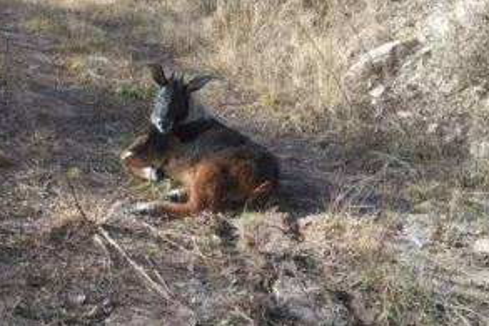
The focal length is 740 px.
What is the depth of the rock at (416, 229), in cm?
414.1
